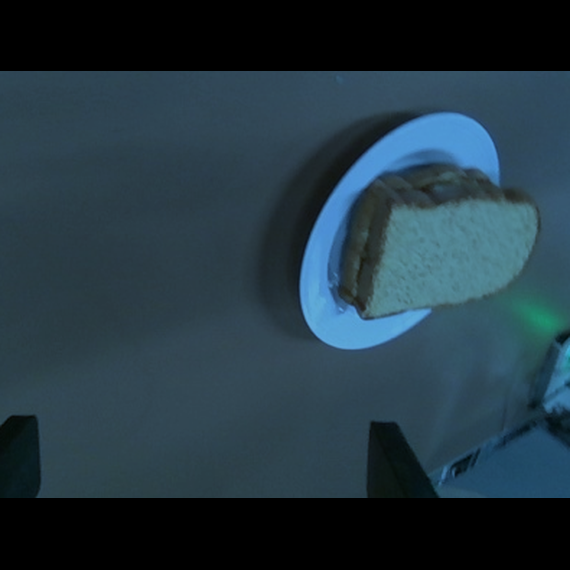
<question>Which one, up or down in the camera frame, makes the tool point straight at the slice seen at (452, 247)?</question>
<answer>up</answer>
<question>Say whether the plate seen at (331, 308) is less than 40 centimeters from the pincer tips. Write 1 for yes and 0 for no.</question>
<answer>1</answer>
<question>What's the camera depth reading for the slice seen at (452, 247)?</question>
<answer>43.3 centimeters</answer>
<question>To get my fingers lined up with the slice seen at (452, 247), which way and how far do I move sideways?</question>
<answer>17.5 centimeters right</answer>
